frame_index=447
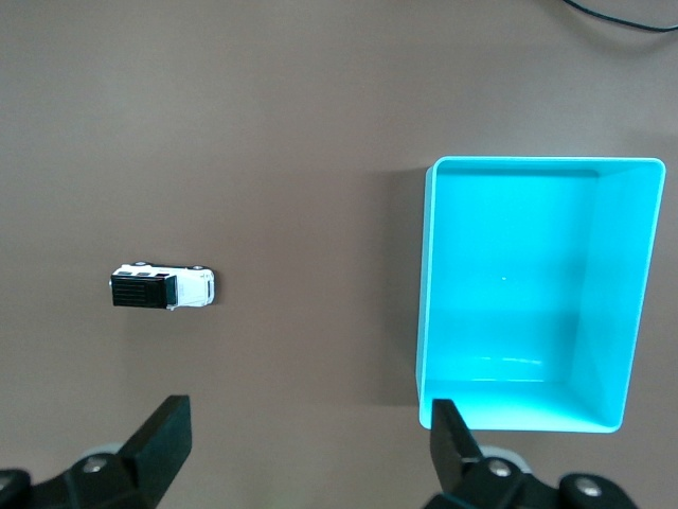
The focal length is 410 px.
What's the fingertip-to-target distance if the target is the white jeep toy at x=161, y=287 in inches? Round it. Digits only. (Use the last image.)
16
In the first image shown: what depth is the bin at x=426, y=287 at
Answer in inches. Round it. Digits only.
19
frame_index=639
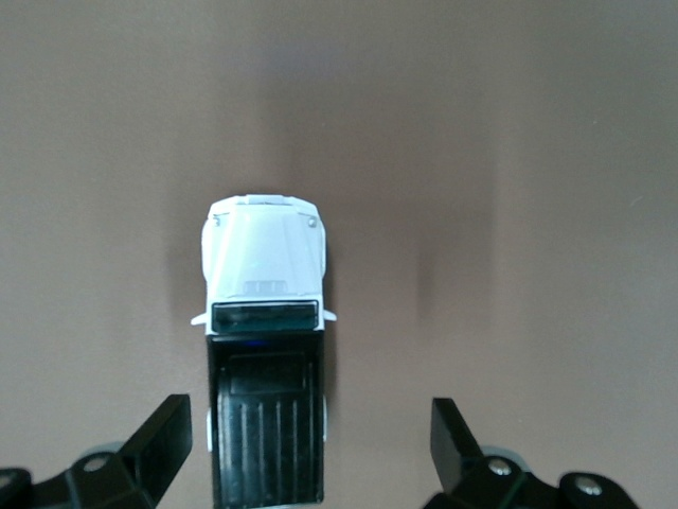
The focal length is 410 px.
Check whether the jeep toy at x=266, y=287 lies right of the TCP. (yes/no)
No.
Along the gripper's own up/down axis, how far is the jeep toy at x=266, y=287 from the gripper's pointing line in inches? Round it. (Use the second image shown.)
up: 2
